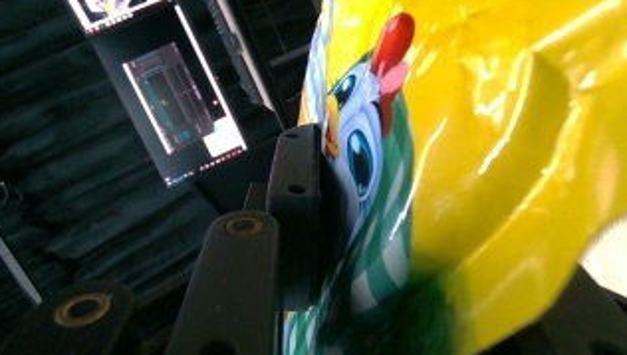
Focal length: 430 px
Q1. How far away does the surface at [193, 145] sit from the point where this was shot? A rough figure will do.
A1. 6 feet

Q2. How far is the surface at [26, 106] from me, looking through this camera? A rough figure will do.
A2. 7 feet

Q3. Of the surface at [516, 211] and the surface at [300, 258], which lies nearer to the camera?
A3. the surface at [516, 211]

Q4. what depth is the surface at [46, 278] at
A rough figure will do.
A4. 8 feet

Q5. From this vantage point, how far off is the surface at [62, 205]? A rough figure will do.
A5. 7 feet

